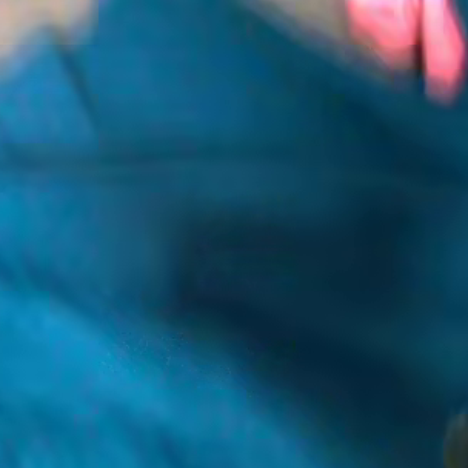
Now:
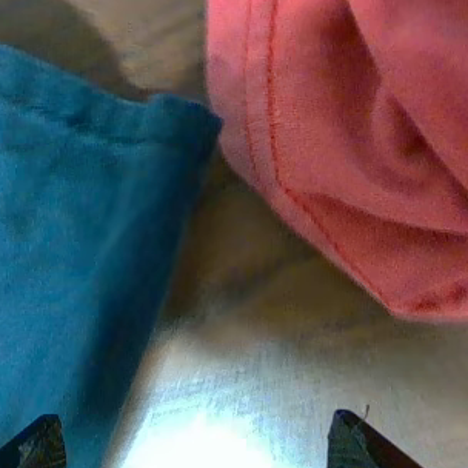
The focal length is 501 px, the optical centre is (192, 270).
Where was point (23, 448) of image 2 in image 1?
on the gripper
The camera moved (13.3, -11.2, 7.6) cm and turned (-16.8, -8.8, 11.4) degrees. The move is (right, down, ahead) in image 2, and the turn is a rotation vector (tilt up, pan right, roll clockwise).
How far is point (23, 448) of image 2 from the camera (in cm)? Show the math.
Same point in image 1: it moves with the camera, so can't triangulate
Depth ≈ 7.7 cm
